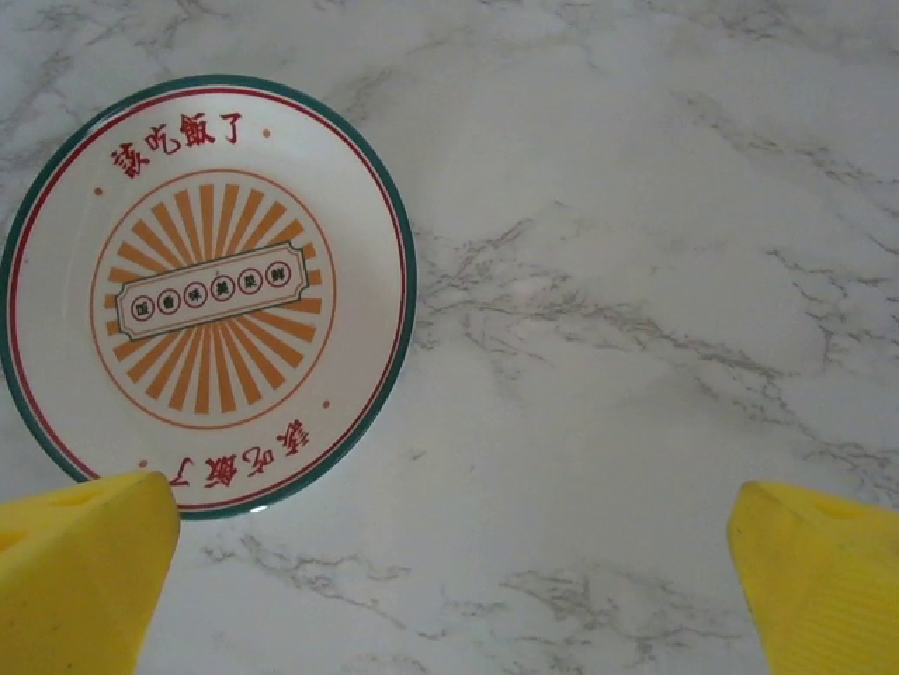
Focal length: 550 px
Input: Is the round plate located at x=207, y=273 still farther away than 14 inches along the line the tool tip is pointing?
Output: no
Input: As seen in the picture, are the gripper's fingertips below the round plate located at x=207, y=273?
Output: yes
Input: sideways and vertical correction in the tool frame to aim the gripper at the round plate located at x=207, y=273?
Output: left 4.7 inches, down 1.2 inches
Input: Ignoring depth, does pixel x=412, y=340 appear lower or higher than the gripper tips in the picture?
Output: higher
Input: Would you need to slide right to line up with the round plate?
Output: no
